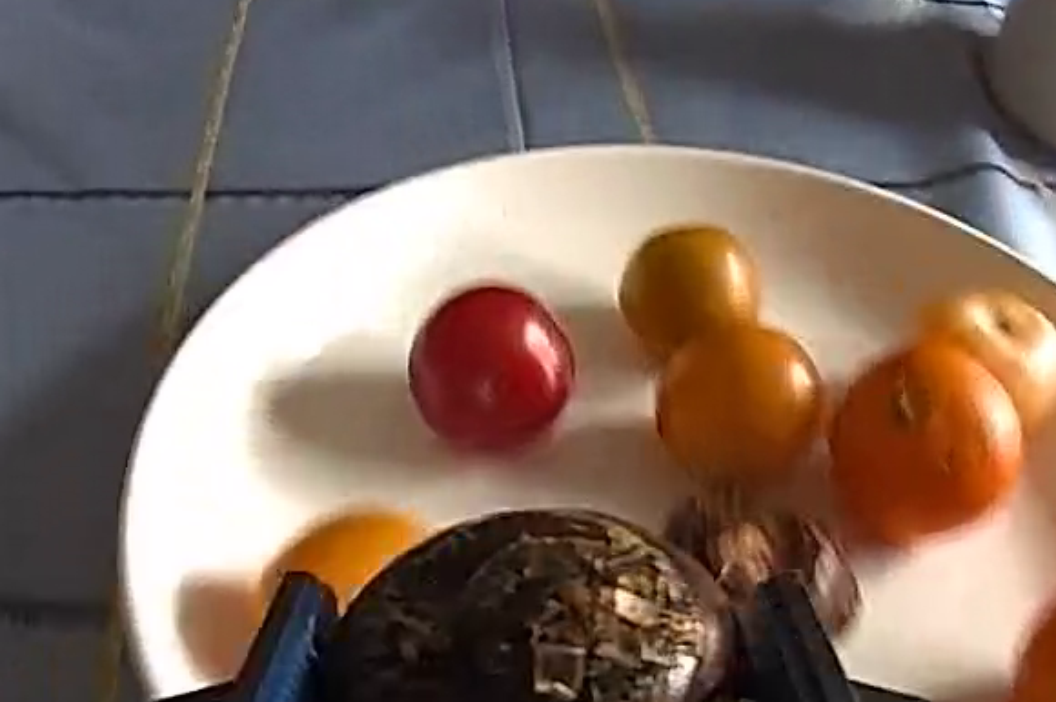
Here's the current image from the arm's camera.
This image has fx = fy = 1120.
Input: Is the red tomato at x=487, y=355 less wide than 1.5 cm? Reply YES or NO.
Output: NO
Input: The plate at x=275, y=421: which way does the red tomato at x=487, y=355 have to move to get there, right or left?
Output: left
